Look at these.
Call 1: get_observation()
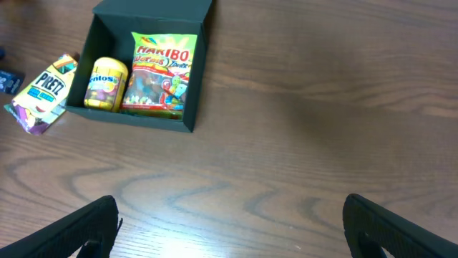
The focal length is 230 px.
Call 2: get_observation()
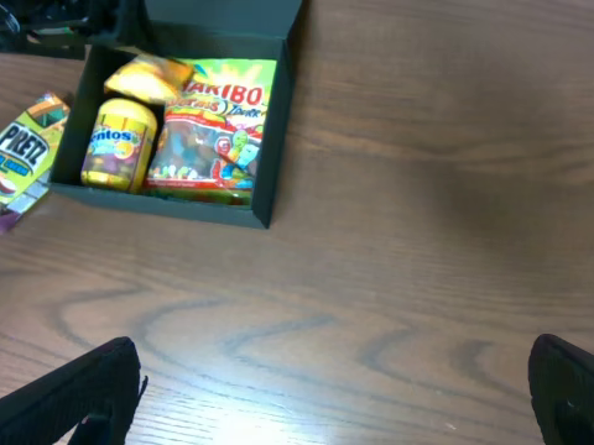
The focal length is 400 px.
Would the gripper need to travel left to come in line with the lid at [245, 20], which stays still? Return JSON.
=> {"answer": true}
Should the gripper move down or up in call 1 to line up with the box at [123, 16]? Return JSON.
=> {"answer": "up"}
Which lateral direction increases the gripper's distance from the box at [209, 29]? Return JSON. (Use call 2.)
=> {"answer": "right"}
